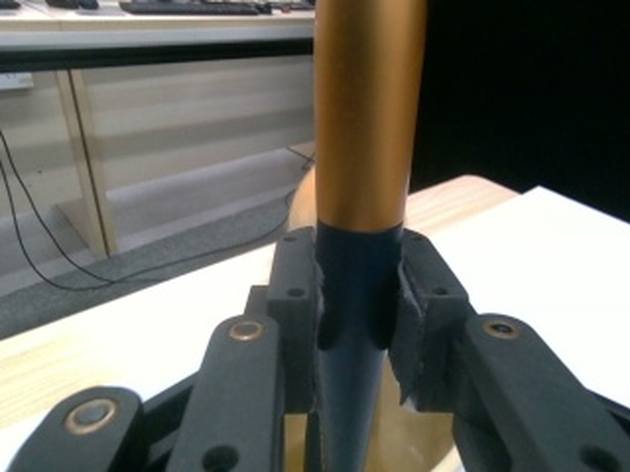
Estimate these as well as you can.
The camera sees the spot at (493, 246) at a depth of 45.0 cm.
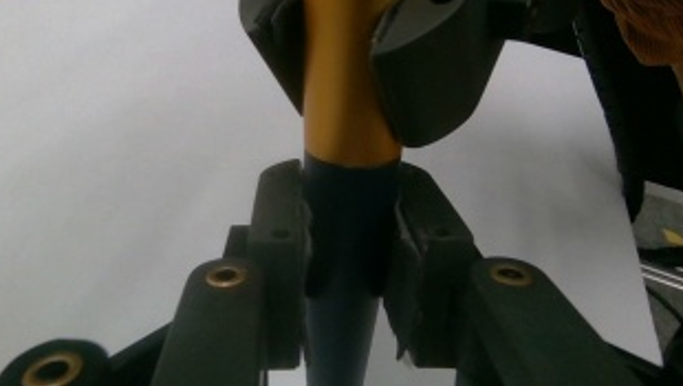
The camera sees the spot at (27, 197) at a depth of 21.1 cm.
